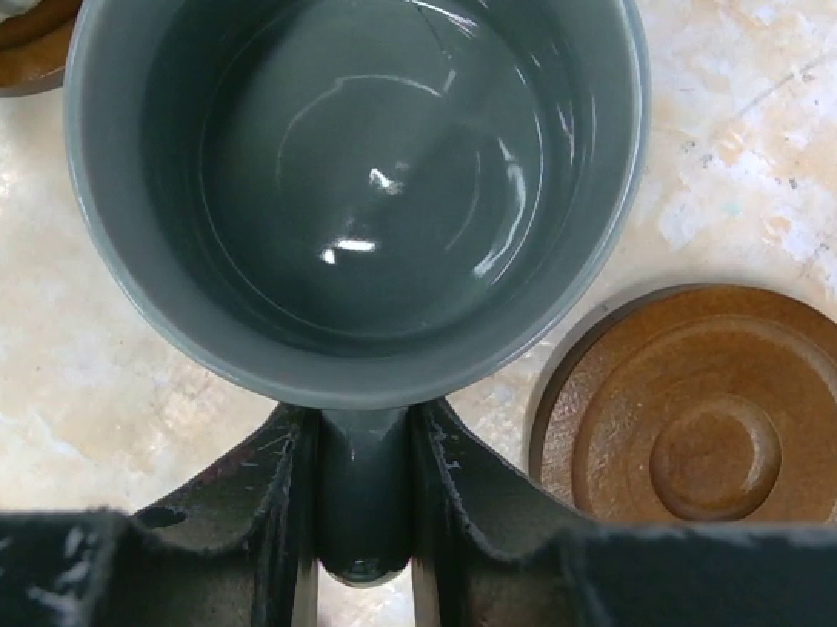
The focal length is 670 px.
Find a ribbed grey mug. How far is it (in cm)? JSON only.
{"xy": [357, 92], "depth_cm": 12.9}
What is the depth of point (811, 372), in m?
0.20
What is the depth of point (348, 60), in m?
0.13
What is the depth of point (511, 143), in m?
0.13
